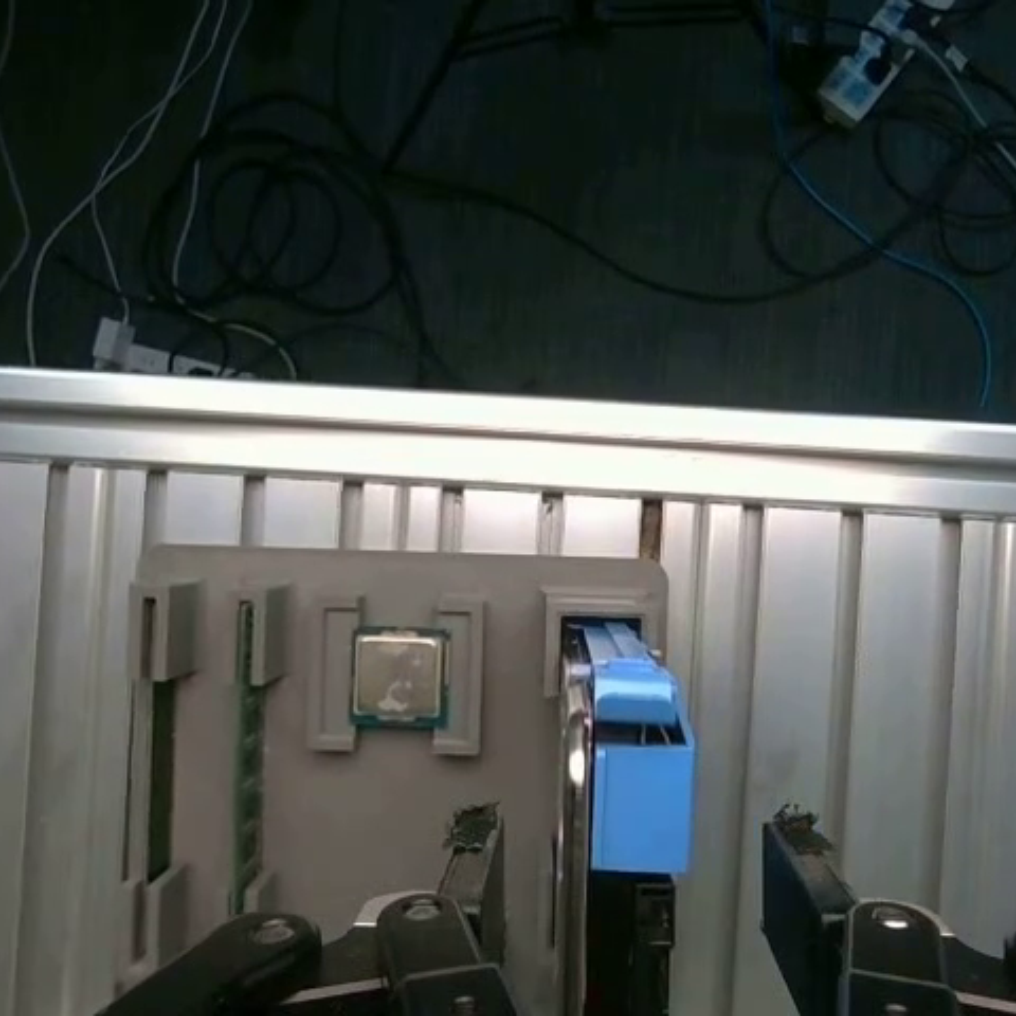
- I'm curious how wide the processor chip is. [inches]
= 1.4
- Looking at this photo, what's the depth of the processor chip (inches)?
= 12.3
- camera to the power strip distance pls
[inches]
= 44.6
